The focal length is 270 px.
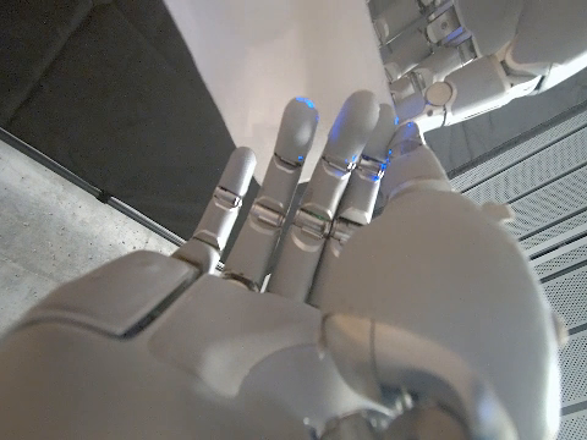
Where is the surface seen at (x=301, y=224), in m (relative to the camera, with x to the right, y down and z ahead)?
(0.004, 0.002, 0.114)

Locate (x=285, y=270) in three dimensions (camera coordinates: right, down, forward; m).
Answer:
(-0.003, 0.019, 0.108)

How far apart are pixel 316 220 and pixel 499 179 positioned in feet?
5.263

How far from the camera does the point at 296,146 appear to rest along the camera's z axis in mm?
115

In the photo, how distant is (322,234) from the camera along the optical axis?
0.113 meters

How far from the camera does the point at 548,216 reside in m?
1.178

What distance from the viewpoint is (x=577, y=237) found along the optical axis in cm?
110.2

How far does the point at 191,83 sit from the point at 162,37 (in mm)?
82

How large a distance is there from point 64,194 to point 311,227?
0.866 m

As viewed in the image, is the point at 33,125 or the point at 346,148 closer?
the point at 346,148

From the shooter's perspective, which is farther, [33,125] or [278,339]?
[33,125]

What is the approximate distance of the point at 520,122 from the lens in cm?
67.1

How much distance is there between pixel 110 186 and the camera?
727mm

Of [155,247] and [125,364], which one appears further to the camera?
[155,247]

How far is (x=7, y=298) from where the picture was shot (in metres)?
0.556

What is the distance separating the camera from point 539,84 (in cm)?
11.7

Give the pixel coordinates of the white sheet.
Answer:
(267,61)

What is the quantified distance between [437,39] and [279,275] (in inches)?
6.44
